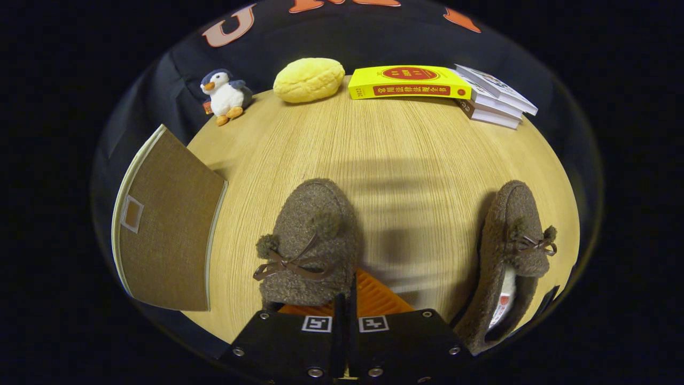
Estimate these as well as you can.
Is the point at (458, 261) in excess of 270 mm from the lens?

No.

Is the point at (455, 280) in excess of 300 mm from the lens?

No.

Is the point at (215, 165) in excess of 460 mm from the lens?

No.

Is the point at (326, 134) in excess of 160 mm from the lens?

Yes.

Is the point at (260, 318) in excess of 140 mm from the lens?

No.

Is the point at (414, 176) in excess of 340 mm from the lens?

No.

